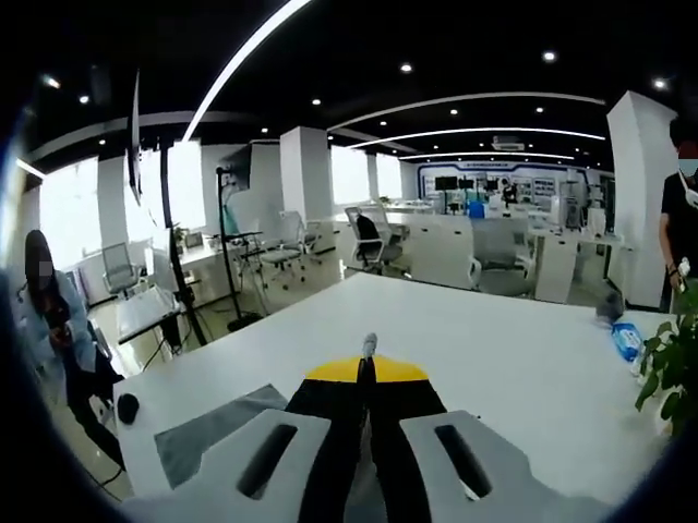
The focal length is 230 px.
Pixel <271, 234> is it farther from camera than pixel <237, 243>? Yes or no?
Yes.
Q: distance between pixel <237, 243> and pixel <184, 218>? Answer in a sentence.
Going straight from pixel <237, 243> to pixel <184, 218> covers 7.7 ft.
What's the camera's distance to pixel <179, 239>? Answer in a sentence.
Pixel <179, 239> has a depth from the camera of 7.5 ft.
